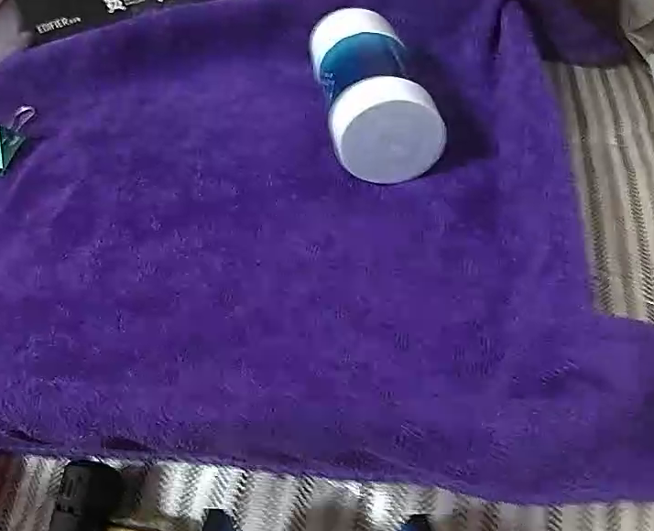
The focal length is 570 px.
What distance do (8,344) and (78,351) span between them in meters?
0.03

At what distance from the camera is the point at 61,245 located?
8.22 inches

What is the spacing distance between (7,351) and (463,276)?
0.16m

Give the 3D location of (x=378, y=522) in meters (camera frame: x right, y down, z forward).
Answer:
(0.013, 0.063, 0.128)

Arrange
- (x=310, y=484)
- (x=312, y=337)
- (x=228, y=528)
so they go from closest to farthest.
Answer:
1. (x=228, y=528)
2. (x=310, y=484)
3. (x=312, y=337)

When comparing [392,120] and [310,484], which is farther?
[392,120]

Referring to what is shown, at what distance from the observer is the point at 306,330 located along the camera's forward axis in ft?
0.53

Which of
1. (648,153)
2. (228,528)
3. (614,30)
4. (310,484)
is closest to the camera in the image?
(228,528)

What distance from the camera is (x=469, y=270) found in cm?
16.6

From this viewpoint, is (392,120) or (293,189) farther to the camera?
(293,189)

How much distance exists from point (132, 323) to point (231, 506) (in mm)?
71

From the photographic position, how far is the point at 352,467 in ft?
0.40

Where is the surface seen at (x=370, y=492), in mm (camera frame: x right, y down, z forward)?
(11, 56, 133)

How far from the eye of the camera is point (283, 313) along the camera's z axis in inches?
6.59

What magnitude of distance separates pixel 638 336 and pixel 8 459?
184 mm

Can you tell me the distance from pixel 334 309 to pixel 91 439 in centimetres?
7.8

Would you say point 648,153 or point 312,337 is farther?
point 648,153

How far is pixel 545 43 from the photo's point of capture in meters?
0.23

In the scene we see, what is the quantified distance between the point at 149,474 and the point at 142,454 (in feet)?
0.04

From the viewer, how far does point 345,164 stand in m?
0.19

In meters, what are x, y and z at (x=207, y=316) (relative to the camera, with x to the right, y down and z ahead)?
(-0.037, 0.015, 0.172)

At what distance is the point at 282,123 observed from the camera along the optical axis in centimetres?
22.8

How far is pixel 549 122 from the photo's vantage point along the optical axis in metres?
0.16
